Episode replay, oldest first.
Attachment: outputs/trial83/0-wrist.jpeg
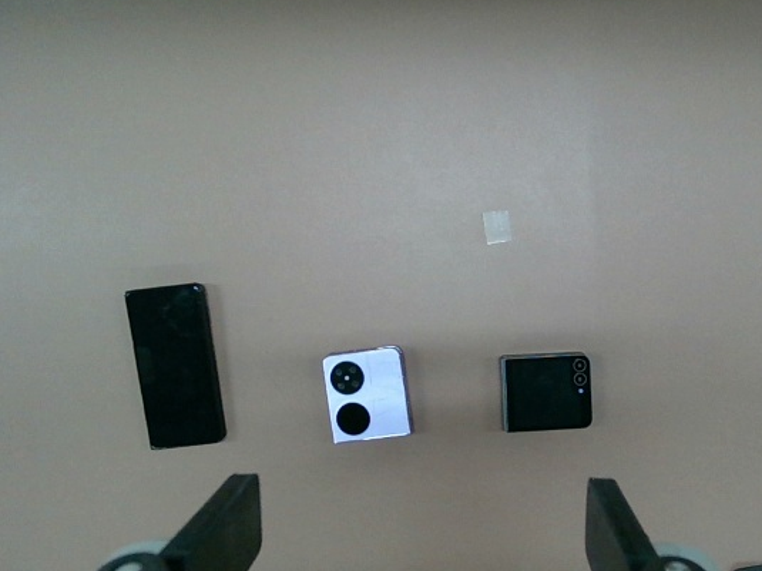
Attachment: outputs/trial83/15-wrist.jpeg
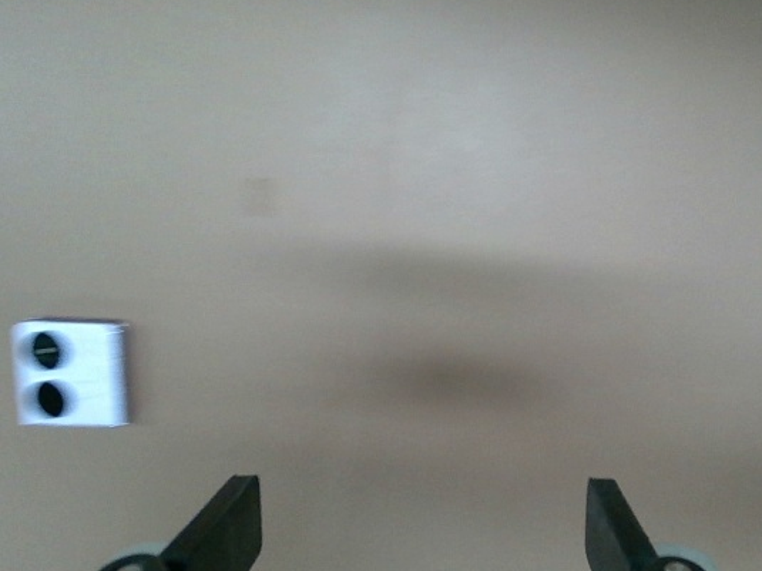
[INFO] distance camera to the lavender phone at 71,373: 16.9 inches.
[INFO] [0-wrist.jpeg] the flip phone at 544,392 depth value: 20.3 inches.
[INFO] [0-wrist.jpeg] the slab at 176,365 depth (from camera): 20.7 inches.
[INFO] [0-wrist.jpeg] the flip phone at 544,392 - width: 3.3 inches.
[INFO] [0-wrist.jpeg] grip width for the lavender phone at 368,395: 3.0 inches.
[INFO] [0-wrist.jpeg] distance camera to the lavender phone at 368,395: 20.4 inches.
